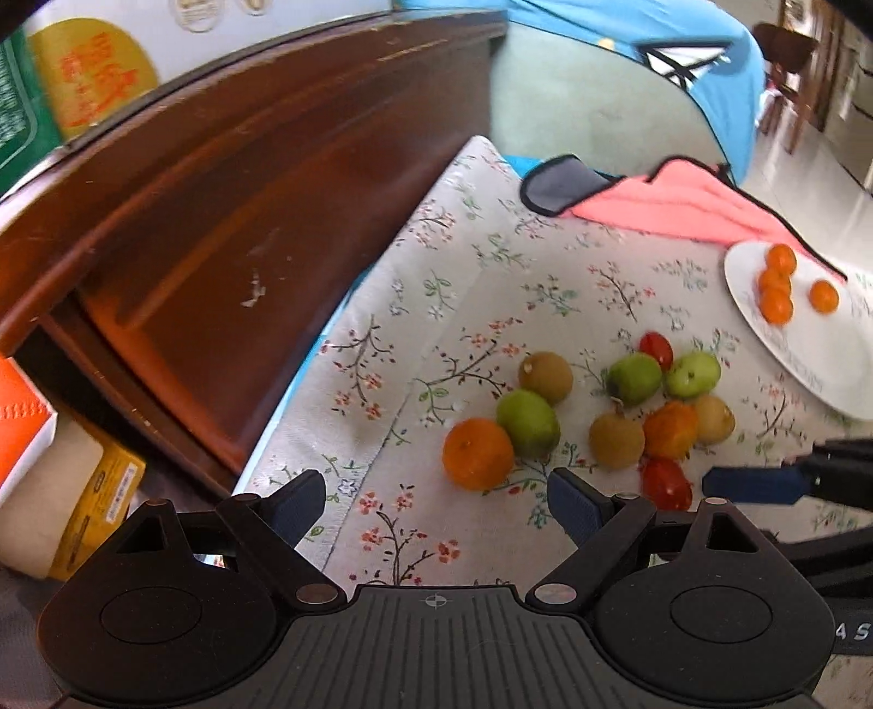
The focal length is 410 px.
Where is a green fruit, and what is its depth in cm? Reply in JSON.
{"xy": [525, 414], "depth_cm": 19.1}
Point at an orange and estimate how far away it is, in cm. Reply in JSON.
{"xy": [477, 449], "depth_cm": 18.0}
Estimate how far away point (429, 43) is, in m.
0.198
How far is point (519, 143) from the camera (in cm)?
43.1
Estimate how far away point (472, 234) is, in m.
0.295
